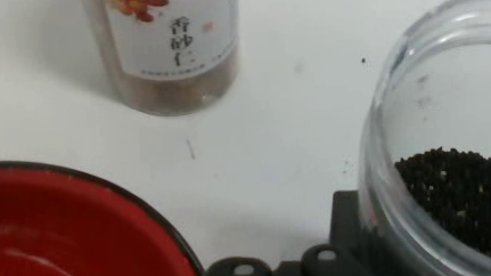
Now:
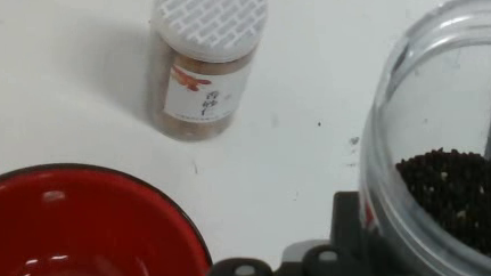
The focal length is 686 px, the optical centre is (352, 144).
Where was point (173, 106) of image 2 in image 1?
[132, 59]
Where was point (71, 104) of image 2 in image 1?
[1, 89]
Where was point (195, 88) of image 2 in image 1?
[147, 16]
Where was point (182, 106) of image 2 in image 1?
[143, 55]
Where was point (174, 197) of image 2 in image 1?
[164, 198]
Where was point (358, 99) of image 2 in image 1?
[413, 20]
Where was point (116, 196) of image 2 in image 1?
[46, 204]
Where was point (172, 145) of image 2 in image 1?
[153, 123]
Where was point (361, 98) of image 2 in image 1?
[418, 18]
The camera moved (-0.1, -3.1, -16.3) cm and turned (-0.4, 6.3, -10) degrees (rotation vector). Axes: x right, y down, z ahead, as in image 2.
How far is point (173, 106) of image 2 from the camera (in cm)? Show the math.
In image 1: (132, 59)
Lens distortion: small
With the camera's turn undone = (132, 59) rotated by (0.4, -6.3, 10) degrees = (65, 5)
Shift in x = 65 - 173 = -108 px
Pixels from centre = 65 - 352 = -287 px
Depth = (focal length * move right - pixels from centre * move ahead) / shift = (686 * (-0.1) - (-287) * (-16.3)) / (-108) = (-68.6 - 4678.1) / (-108) = -4746.7 / (-108) = 44.0 cm
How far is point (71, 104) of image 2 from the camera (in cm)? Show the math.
In image 1: (1, 89)
Lens distortion: small
With the camera's turn undone = (1, 89) rotated by (0.4, -6.3, 10) degrees = (-83, 9)
Shift in x = -83 - 71 = -154 px
Pixels from centre = -83 - 352 = -435 px
Depth = (focal length * move right - pixels from centre * move ahead) / shift = (686 * (-0.1) - (-435) * (-16.3)) / (-154) = (-68.6 - 7090.5) / (-154) = -7159.1 / (-154) = 46.5 cm
